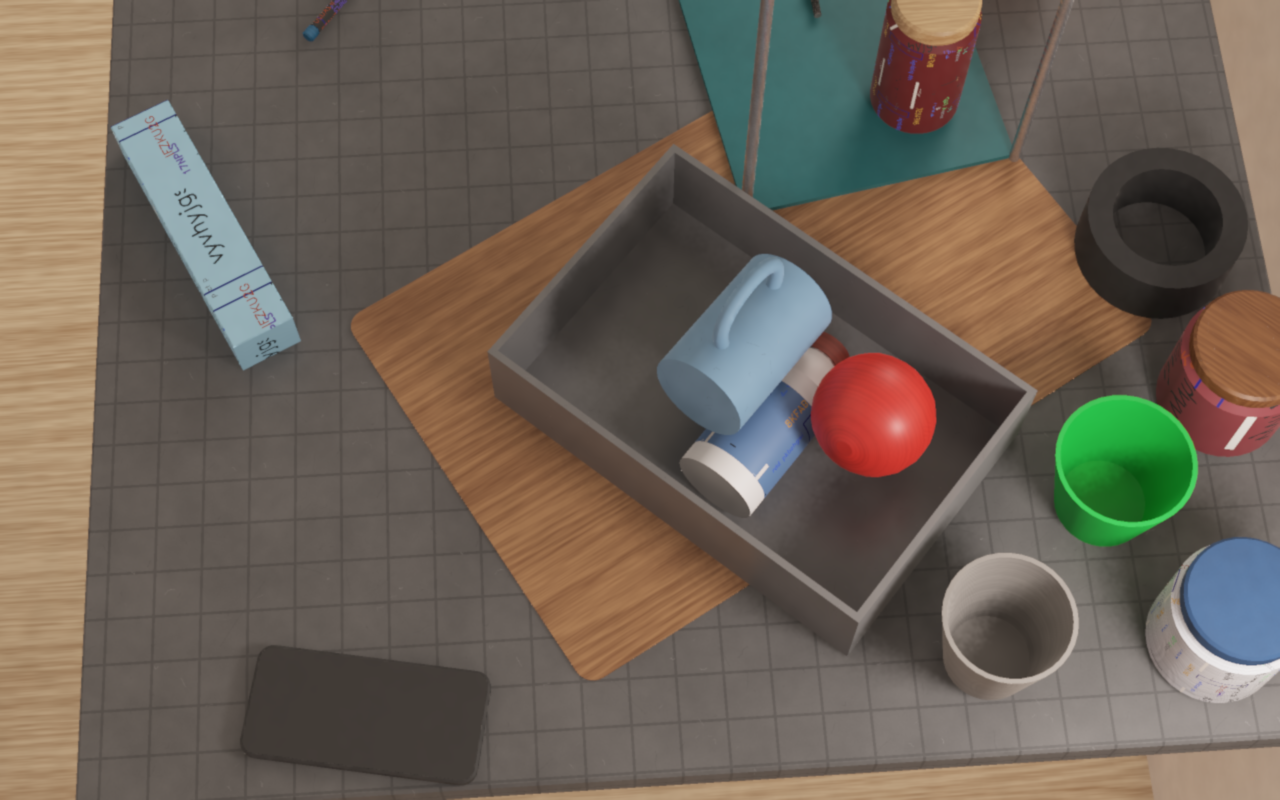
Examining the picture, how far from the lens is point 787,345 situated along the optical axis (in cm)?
128.6

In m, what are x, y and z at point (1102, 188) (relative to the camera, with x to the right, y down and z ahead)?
(0.322, -0.147, 1.398)

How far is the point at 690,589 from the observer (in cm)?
133.3

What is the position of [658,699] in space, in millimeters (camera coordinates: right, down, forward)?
(12, 195, 1305)

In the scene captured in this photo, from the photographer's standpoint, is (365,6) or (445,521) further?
(365,6)

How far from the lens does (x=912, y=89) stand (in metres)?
1.41

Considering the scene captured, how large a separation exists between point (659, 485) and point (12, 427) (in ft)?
4.34

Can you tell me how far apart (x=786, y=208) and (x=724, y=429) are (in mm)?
222

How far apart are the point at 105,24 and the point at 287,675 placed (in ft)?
5.03

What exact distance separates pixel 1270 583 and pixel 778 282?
358 millimetres

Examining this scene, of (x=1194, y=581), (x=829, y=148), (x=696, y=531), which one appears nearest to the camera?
(x=1194, y=581)

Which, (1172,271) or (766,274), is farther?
(1172,271)

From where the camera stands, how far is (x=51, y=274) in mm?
2460

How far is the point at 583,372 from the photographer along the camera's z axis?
1392mm

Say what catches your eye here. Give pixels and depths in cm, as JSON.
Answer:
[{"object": "bottle", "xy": [763, 437], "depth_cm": 131.1}]

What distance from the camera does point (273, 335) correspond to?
1377 mm

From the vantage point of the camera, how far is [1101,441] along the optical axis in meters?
1.35

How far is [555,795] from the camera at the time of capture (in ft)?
7.24
